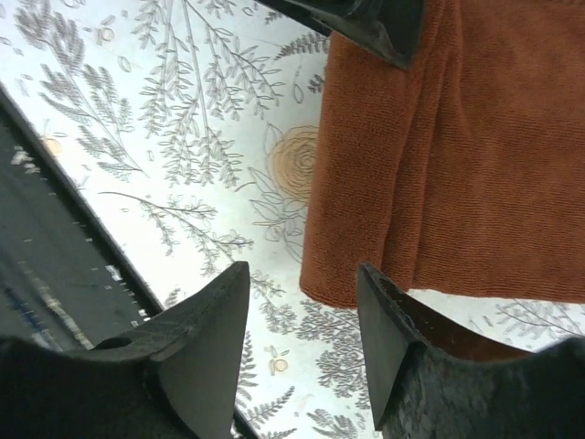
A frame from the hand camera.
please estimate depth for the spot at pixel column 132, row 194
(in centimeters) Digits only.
21.8
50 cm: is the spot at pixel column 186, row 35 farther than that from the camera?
No.
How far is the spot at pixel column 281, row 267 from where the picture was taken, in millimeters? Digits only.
220
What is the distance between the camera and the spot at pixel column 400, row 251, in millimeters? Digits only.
190
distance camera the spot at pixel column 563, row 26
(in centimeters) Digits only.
17.6
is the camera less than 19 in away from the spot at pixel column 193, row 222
Yes.
